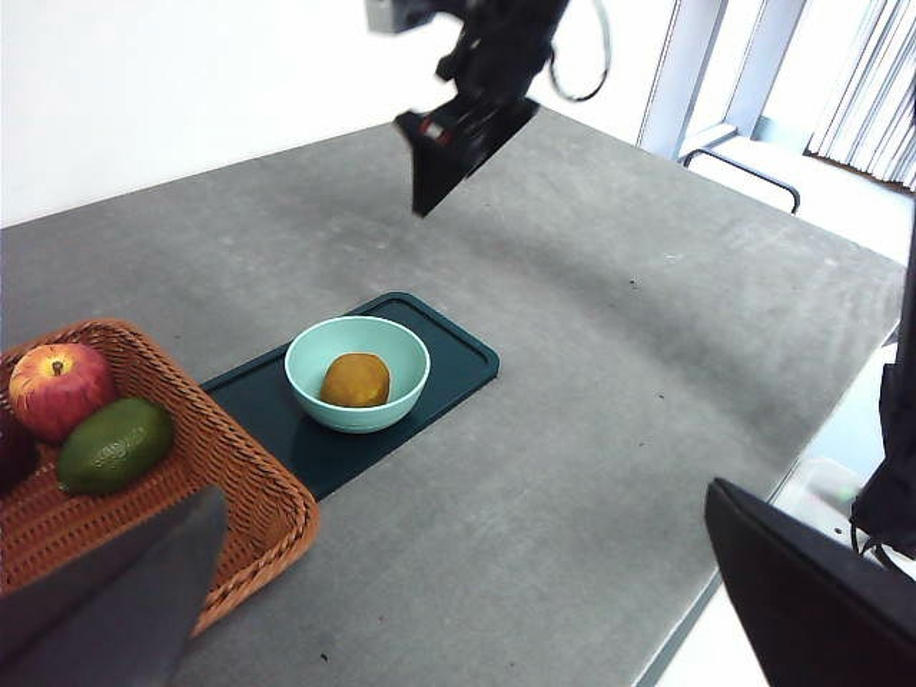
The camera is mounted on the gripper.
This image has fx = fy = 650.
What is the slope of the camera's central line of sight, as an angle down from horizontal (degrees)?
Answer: 40
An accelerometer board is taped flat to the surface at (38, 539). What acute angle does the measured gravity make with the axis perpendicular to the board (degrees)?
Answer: 1
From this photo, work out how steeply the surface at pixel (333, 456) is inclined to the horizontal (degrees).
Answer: 2
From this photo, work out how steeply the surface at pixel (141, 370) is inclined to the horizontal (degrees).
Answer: 63
